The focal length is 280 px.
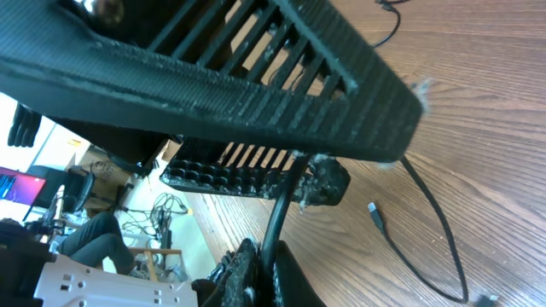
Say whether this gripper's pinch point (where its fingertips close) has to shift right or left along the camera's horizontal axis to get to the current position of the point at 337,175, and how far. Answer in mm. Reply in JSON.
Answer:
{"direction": "right", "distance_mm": 28}

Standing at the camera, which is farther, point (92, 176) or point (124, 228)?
point (92, 176)

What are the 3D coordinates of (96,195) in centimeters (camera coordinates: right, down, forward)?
(-228.2, 57.1, 360.7)

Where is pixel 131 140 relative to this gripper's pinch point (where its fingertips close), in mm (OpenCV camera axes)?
(-52, -39, 9)

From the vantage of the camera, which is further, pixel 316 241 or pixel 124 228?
pixel 124 228

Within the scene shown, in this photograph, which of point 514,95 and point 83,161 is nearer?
point 514,95

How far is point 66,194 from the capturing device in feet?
10.29

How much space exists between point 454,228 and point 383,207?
0.317 ft

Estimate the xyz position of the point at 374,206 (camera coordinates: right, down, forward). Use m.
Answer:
(0.163, 0.086, 0.433)

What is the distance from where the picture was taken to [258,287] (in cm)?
6.2

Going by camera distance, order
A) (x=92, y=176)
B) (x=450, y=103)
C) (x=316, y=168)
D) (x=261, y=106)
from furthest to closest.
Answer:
1. (x=92, y=176)
2. (x=450, y=103)
3. (x=316, y=168)
4. (x=261, y=106)

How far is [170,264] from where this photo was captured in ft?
8.08

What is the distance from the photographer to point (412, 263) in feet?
1.20

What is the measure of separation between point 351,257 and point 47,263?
0.38 m

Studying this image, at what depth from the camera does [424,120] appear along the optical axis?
0.43m

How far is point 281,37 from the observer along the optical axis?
0.07 m

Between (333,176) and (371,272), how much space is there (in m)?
0.35

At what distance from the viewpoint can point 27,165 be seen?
3.15 metres

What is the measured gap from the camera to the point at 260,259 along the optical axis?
78 millimetres

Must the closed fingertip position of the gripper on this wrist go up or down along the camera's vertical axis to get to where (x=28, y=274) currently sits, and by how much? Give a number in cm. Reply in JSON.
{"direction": "down", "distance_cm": 7.8}

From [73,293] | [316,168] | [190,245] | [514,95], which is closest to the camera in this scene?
[316,168]

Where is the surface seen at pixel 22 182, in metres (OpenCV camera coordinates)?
(-2.112, 0.254, 2.333)

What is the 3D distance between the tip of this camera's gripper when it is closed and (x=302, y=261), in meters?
0.42

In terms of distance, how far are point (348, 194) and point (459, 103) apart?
8.55 inches

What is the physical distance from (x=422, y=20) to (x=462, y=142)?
270mm

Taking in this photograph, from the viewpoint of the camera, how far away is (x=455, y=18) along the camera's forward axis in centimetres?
46.9

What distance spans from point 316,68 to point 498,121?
42.1cm
